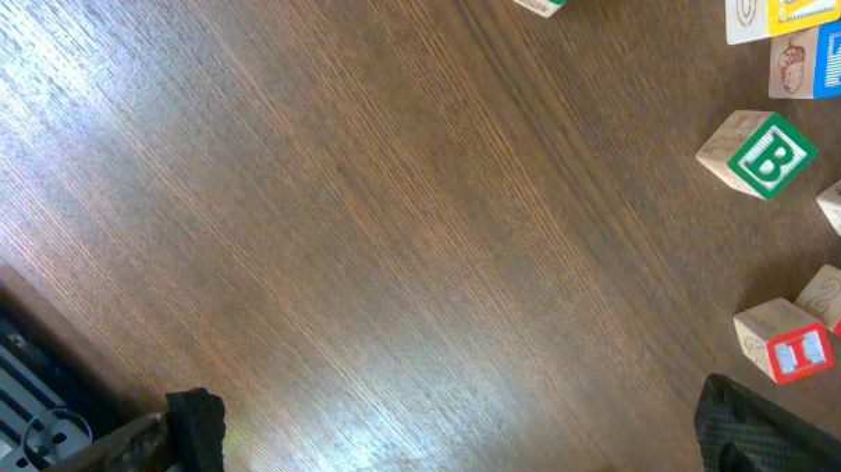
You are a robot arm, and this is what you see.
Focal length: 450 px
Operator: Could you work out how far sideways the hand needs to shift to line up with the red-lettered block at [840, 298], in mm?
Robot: 212 to the right
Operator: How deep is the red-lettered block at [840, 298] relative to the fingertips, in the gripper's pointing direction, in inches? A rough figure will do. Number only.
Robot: 5
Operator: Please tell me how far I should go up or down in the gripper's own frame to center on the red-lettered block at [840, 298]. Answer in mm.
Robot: 56 down
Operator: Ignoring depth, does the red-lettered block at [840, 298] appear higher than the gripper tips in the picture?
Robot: yes
